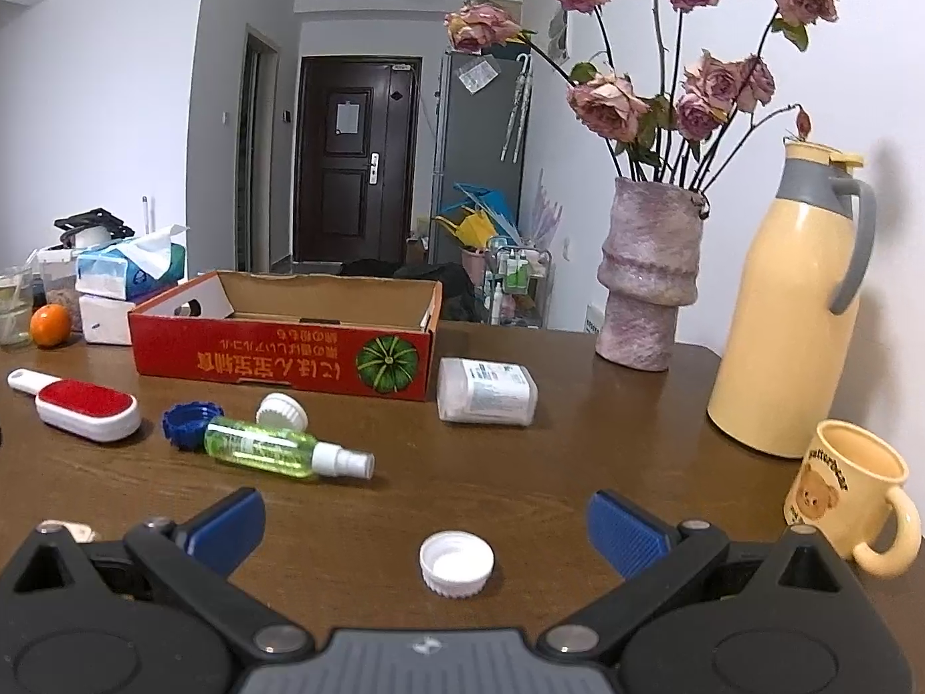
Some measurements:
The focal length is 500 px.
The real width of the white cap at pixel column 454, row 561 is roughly 4 centimeters.
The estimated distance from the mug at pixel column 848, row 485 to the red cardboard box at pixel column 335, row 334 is 45 centimeters.
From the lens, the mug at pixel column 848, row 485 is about 25 centimeters away.
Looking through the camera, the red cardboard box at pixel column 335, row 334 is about 45 centimeters away.
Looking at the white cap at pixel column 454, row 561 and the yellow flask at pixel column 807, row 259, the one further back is the yellow flask.
